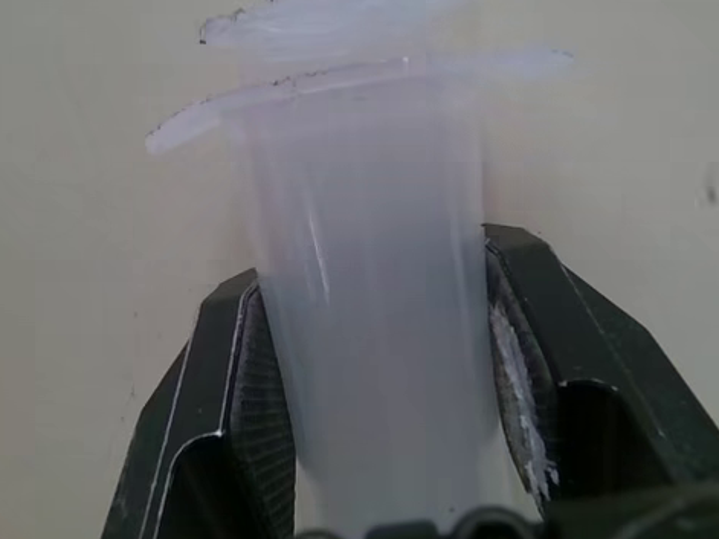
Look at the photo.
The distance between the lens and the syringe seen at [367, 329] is 3.1in.
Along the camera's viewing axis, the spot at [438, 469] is 3.4in out.
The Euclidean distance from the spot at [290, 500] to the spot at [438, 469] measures 0.9in.
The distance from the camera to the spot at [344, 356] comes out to 3.2in.
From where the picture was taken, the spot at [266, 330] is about 3.2in away.
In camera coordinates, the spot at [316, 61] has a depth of 2.9in.
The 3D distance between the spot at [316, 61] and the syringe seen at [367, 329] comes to 1.4in.
